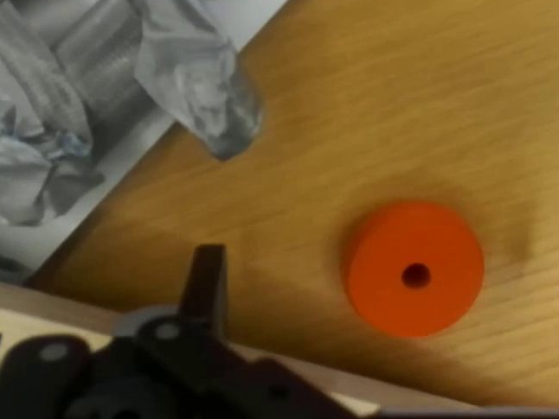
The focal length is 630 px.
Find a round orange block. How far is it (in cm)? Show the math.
Location: (412, 253)
Edge pixels: (344, 269), (483, 269)
Size in the image = 483 - 344 = 139 px
True size ~ 3.6 cm
Distance from the camera = focal length * true size / size in the image = 630 * 3.6 / 139 = 16.3 cm
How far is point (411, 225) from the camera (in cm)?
16.0
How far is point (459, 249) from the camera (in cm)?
16.3
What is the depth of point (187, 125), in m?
0.135
